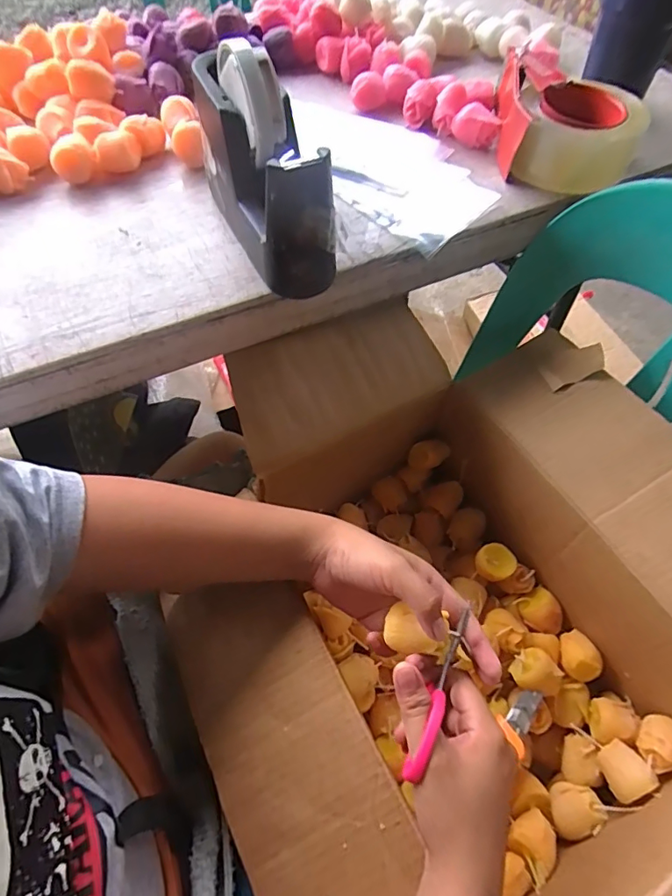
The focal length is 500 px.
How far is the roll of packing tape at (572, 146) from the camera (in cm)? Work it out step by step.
Edge pixels: (523, 138), (643, 137)
Real size ≈ 11.6 cm
Size in the image = √((643 - 523)² + (138 - 137)²) = 120 px
Depth = focal length × real size / size in the image = 500 × 11.6 / 120 = 48.3 cm
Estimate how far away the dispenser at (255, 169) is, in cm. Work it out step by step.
Edge pixels: (194, 60), (333, 281)
Real size ≈ 20.4 cm
Size in the image = √((333 - 194)² + (281 - 60)²) = 261 px
Depth = focal length × real size / size in the image = 500 × 20.4 / 261 = 39.1 cm
